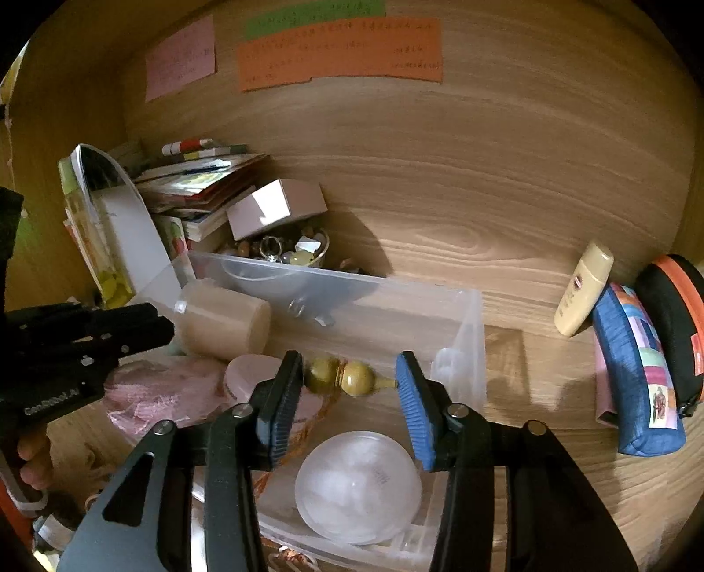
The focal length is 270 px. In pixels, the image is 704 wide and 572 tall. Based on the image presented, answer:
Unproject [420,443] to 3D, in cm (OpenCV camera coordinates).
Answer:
(2.2, 4.5, 7.0)

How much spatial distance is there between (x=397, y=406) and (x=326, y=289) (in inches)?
3.97

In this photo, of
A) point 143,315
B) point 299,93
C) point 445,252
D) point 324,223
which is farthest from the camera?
point 324,223

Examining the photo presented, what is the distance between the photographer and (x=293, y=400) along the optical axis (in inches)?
3.55

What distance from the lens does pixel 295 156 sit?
0.254m

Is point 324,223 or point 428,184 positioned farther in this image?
point 324,223

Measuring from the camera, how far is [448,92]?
6.77 inches

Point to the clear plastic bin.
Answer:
(467, 317)

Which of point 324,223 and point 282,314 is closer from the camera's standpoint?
point 282,314

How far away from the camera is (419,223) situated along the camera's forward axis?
25.9 centimetres

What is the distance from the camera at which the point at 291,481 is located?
0.471 ft

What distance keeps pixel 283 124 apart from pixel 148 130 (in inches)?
9.66

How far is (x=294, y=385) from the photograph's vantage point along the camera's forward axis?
95 millimetres

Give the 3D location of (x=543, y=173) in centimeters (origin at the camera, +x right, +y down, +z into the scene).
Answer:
(17.8, -10.8, 18.2)

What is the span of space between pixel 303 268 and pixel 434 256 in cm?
14.9

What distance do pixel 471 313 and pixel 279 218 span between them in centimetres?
16.6

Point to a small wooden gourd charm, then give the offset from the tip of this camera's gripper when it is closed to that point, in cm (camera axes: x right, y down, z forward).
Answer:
[348, 377], offset (-0.1, -0.1, -1.8)

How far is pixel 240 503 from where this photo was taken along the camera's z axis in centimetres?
4.1

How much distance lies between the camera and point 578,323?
0.200 m
